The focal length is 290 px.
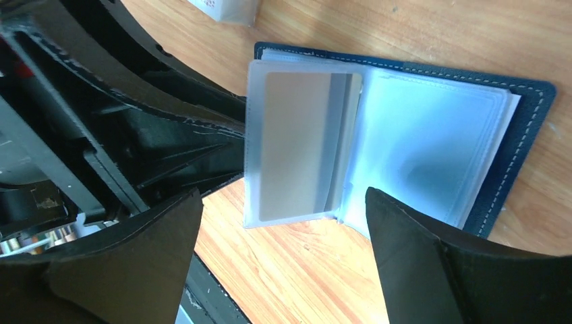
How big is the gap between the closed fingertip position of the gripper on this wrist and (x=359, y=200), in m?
0.055

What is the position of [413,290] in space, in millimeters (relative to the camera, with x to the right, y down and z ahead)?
(42, 42, 92)

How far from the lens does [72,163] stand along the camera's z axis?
120 millimetres

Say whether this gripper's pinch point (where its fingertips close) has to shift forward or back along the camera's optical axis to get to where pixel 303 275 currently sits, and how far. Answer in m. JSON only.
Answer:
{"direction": "forward", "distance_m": 0.083}

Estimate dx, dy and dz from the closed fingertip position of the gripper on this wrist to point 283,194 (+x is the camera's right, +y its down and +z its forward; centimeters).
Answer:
(0.6, 0.1, 0.8)

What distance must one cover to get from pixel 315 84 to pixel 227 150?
5.6 centimetres

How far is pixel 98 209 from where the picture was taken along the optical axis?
5.27 inches

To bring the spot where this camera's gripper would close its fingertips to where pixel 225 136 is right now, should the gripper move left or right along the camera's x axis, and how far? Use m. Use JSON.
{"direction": "left", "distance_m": 0.023}

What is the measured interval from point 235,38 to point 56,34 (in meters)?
0.135

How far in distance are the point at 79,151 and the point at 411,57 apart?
157 millimetres

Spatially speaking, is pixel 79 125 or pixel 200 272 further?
pixel 200 272

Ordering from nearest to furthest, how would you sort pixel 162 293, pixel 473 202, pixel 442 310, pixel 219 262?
pixel 442 310 → pixel 162 293 → pixel 473 202 → pixel 219 262

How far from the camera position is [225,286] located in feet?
1.058

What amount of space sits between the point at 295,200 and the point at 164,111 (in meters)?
0.083

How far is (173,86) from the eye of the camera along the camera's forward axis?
0.148 meters

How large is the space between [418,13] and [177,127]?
0.407 ft

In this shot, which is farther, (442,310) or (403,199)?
(403,199)

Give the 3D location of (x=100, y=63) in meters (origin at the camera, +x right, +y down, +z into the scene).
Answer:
(-0.067, -0.036, 0.106)

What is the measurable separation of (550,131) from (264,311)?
0.266 m

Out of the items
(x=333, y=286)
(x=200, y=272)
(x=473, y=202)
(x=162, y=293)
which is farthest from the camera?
(x=200, y=272)

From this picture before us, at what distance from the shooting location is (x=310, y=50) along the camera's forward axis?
173mm

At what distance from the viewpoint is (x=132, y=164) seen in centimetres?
13.5

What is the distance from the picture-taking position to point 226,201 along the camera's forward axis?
10.92 inches

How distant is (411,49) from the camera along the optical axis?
13.9cm

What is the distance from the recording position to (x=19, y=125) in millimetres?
102

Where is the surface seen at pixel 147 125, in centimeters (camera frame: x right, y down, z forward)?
(-6.2, -1.6, 13.2)
